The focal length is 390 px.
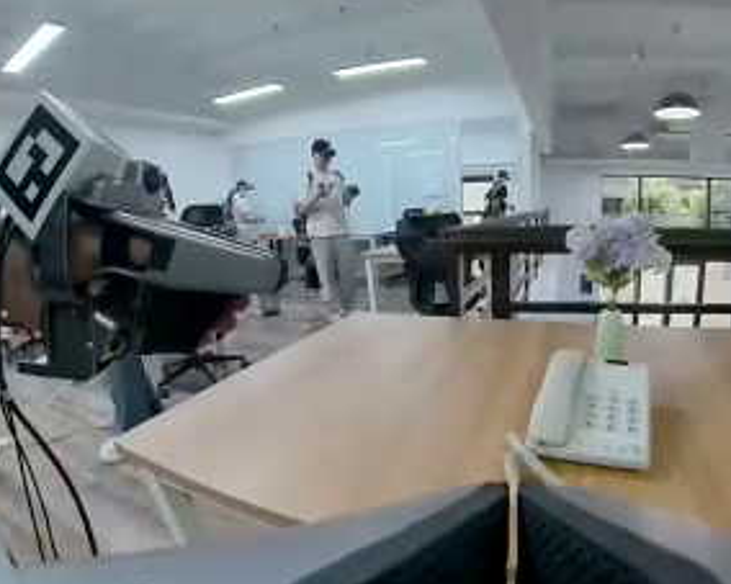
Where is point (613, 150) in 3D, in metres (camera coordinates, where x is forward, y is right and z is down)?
(5.226, 3.898, -2.408)

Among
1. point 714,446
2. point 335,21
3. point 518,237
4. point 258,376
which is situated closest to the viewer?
point 714,446

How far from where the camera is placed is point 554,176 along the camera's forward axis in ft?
18.86

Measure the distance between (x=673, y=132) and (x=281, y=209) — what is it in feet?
21.27

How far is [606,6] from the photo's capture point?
311.1 cm

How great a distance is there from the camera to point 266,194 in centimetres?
652.9

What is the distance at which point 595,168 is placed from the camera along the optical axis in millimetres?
5418

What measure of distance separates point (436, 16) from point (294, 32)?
1.84 meters

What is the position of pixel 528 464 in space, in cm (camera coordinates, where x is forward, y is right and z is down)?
(42.0, 18.6, 21.4)

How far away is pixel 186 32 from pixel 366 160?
3083 mm

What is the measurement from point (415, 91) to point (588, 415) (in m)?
6.07

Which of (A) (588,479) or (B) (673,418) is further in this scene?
(B) (673,418)

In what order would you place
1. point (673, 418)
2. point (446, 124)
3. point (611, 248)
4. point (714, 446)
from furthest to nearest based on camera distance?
point (446, 124), point (611, 248), point (673, 418), point (714, 446)

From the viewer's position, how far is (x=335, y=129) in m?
6.25

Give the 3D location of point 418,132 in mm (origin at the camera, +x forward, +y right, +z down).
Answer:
(5731, 702, -2435)

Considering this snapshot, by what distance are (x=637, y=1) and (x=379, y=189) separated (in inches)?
173.43

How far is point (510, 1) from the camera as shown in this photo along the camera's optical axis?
5.966 feet

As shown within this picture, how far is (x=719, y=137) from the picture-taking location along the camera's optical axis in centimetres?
423.5

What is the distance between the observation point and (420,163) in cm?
581.8

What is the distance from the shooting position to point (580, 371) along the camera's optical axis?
520mm

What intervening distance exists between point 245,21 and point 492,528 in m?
5.76

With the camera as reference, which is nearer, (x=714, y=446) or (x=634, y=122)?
(x=714, y=446)

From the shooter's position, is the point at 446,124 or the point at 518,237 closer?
the point at 518,237
